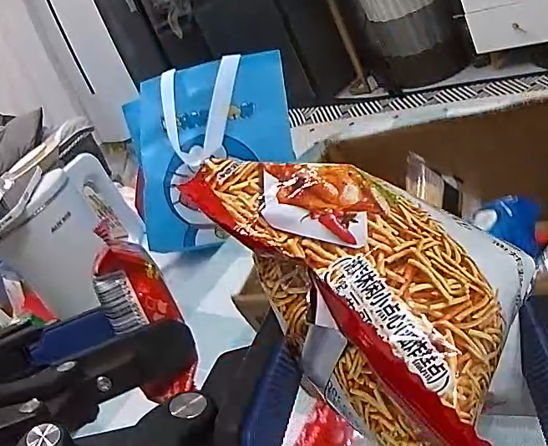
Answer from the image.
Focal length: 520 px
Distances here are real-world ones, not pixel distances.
Distance, pixel (x=138, y=366) to pixel (x=76, y=167)? Tell me briefly.
=> The distance is about 60.7 cm.
Range to pixel (x=535, y=34)? Tell me briefly.
=> Roughly 157.7 cm.
Estimate the distance between the camera and pixel (x=495, y=257). Tell me briefly.
=> Around 10.9 cm.
Depth reading at pixel (x=138, y=366)? Tell me briefly.
=> 17.2 cm or so.
